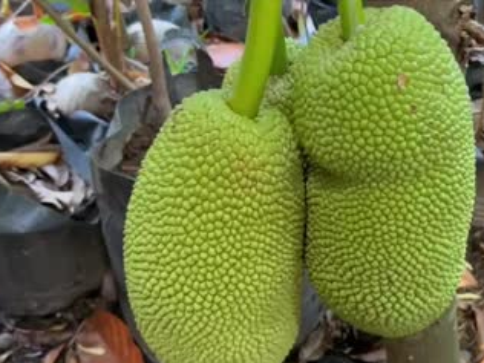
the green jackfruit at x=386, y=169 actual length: 0.31 metres
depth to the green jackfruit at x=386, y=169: 1.27 metres
